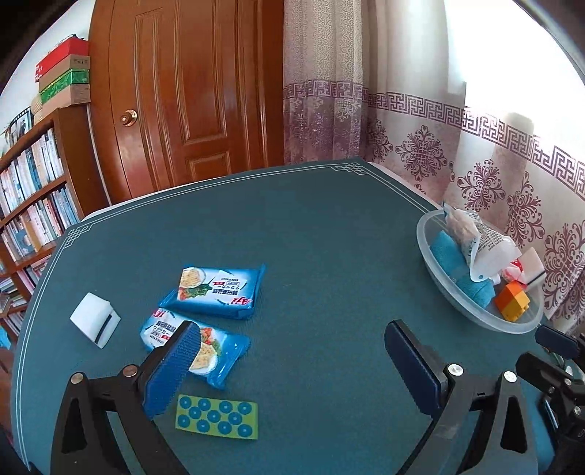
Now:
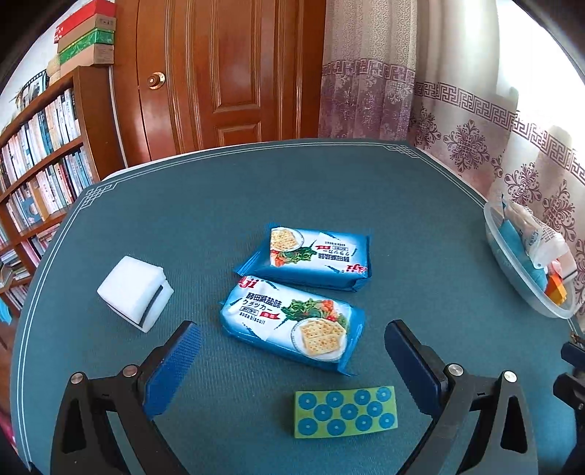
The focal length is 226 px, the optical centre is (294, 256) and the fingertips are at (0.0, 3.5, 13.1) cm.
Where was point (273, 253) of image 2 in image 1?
[180, 290]
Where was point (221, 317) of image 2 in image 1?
[140, 338]
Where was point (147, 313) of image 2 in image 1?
[100, 335]
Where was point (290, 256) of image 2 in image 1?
[191, 292]
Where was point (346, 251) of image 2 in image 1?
[236, 286]
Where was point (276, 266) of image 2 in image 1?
[180, 300]
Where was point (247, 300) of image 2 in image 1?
[156, 326]
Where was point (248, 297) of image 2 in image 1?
[157, 324]
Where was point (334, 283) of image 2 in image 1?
[223, 313]
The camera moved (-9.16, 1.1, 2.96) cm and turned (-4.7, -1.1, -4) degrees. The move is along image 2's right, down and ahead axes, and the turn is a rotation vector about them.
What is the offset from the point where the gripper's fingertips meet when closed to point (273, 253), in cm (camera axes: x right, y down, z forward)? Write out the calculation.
In image 1: (180, 290)
Lens distortion: too large to triangulate
Depth by eye ≈ 17.1 cm
Right of the camera = (x - centre x) · depth / focal length = (273 - 294) · 17.1 / 226 = -1.6 cm
Down from the camera = (y - centre y) · depth / focal length = (253 - 256) · 17.1 / 226 = -0.2 cm
From the fingertips = (right, down, depth) - fingertips = (-1.6, -0.2, 17.1) - (0.0, 3.5, 13.1) = (-1.6, -3.7, 4.0) cm
Between the fingers? no
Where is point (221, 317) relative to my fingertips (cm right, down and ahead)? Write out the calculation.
In image 1: (140, 338)
Lens distortion: too large to triangulate
Depth by eye ≈ 13.6 cm
Right of the camera ≈ -4.7 cm
Down from the camera ≈ 3.9 cm
From the fingertips = (right, down, depth) - fingertips = (-4.7, 3.9, 13.6) - (0.0, 3.5, 13.1) = (-4.7, 0.4, 0.5) cm
Between the fingers? maybe
